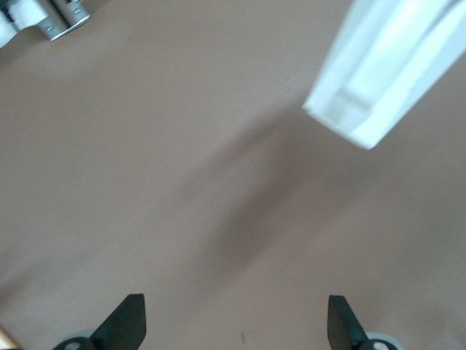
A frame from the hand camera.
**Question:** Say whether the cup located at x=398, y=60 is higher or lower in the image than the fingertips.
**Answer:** higher

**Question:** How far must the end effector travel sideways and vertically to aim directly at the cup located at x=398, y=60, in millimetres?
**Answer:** 146 millimeters to the right and 180 millimeters up

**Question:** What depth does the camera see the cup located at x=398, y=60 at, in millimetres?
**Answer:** 295 millimeters

